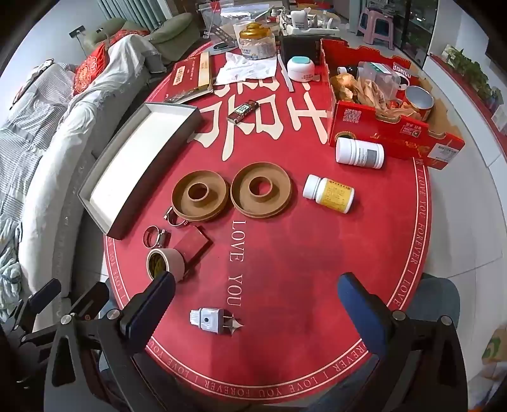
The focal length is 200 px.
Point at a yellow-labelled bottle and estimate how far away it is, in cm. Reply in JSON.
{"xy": [330, 193], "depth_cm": 22.3}
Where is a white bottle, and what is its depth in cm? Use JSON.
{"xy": [354, 152], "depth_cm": 23.5}
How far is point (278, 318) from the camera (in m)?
0.214
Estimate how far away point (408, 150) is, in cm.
22.8
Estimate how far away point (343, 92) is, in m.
0.273
